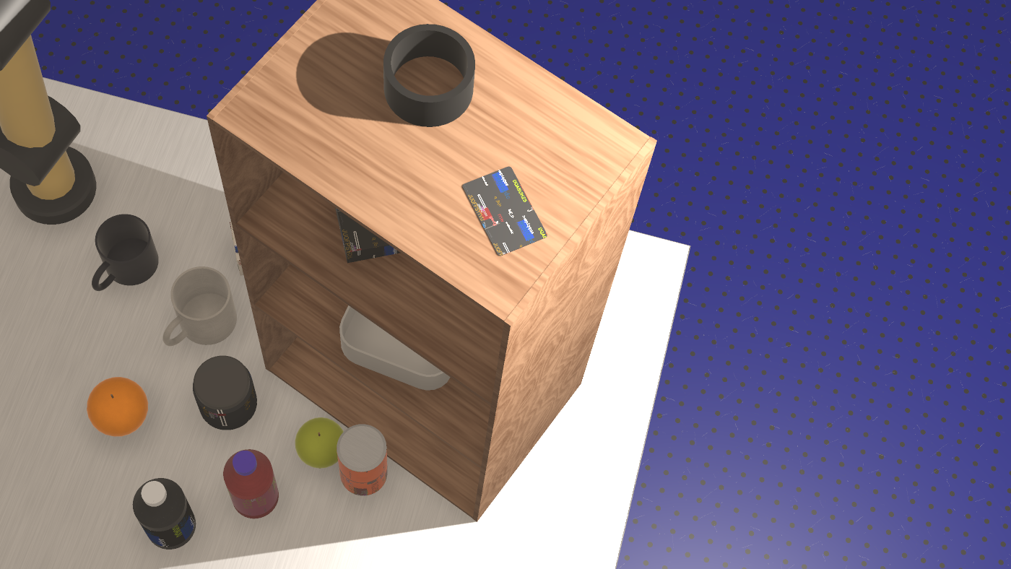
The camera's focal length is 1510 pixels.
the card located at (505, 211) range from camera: 148 cm
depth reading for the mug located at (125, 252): 221 cm
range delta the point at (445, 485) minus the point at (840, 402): -86 cm
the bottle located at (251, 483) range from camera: 196 cm
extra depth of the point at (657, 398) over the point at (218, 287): 77 cm
